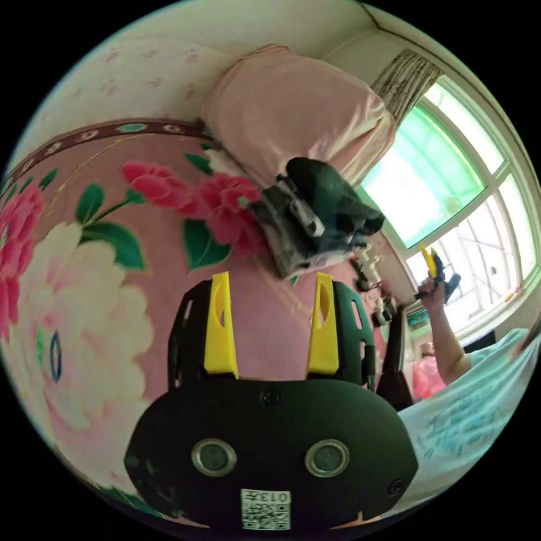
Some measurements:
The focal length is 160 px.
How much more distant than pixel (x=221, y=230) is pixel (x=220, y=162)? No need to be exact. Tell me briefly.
Roughly 12 cm farther from the camera.
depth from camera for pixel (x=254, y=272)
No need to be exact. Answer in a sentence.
It's 24 cm away.
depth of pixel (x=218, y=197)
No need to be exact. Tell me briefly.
Depth: 28 cm.
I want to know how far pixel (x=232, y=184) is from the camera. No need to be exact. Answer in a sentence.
It's roughly 33 cm from the lens.
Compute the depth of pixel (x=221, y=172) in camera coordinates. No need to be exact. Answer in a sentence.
Its depth is about 33 cm.
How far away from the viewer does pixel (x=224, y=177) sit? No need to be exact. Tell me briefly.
Roughly 33 cm.
